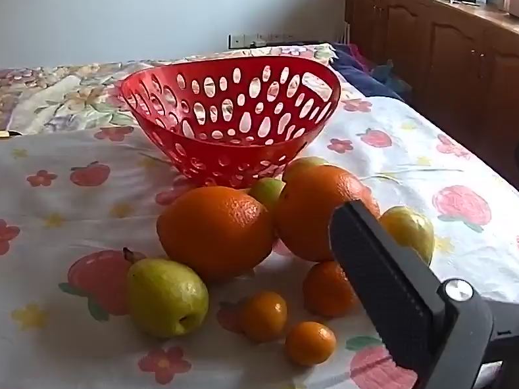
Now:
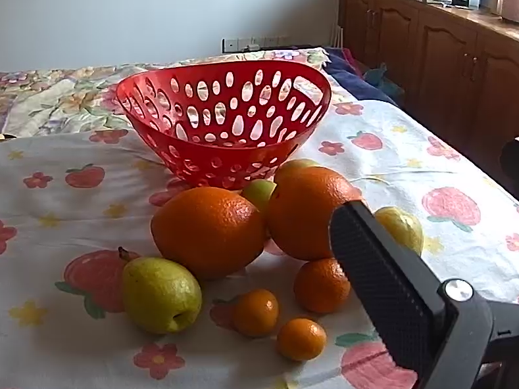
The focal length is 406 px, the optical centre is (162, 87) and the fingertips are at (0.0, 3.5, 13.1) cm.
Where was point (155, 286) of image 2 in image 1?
[161, 288]
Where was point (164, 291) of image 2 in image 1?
[170, 294]
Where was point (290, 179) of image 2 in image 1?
[299, 178]
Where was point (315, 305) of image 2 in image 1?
[324, 307]
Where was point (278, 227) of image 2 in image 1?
[287, 226]
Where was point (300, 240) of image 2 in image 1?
[309, 241]
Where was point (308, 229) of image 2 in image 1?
[318, 229]
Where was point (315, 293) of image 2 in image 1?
[325, 295]
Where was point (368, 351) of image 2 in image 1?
[378, 355]
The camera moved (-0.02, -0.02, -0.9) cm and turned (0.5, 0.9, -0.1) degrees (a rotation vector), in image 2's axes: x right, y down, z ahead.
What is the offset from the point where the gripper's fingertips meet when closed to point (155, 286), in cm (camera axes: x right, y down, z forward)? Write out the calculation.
Same point in image 1: (161, 288)
Lens distortion: too large to triangulate
Depth ≈ 25.6 cm
Right of the camera ≈ -0.4 cm
Down from the camera ≈ 13.7 cm
From the fingertips = (right, down, depth) - fingertips = (-0.4, 13.7, 25.6) - (0.0, 3.5, 13.1) = (-0.4, 10.2, 12.5) cm
If I closed now, would that point be between the fingertips? no
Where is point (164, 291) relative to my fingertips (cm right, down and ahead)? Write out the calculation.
Same point in image 1: (170, 294)
Lens distortion: too large to triangulate
Depth ≈ 25.3 cm
Right of the camera ≈ 0.1 cm
Down from the camera ≈ 14.0 cm
From the fingertips = (right, down, depth) - fingertips = (0.1, 14.0, 25.3) - (0.0, 3.5, 13.1) = (0.1, 10.5, 12.2) cm
If I closed now, would that point be between the fingertips? no
